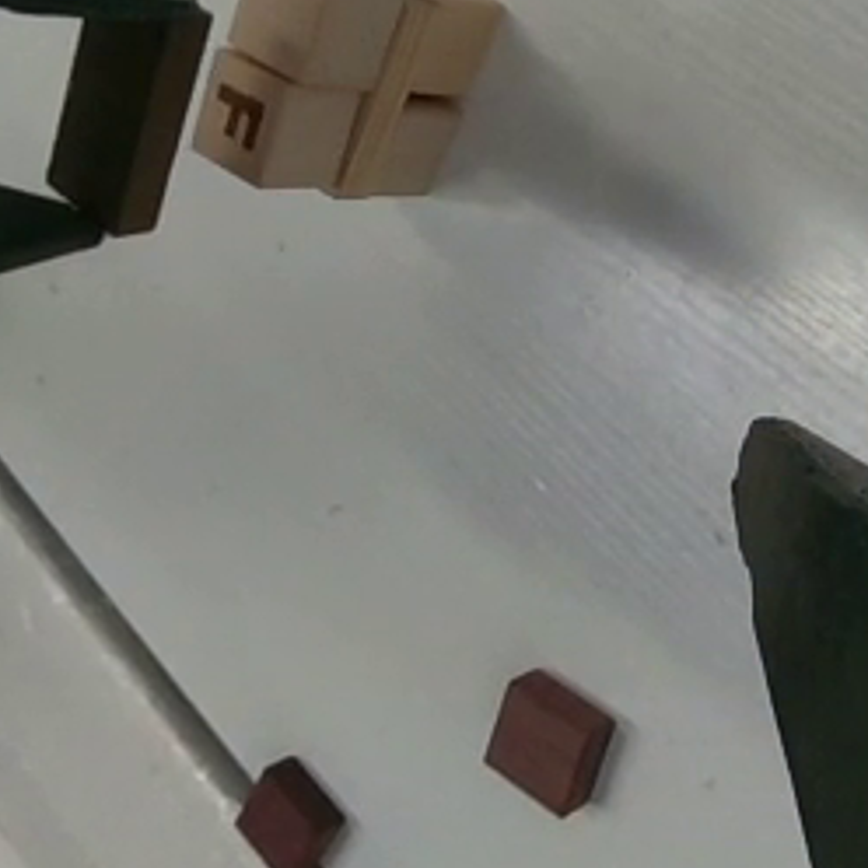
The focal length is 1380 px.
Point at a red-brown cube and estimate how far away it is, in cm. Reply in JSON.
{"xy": [551, 733], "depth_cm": 38.8}
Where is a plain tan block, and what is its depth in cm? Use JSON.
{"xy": [271, 131], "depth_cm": 35.9}
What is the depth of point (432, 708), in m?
0.432
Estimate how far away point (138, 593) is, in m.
0.522
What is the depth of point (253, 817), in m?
0.469
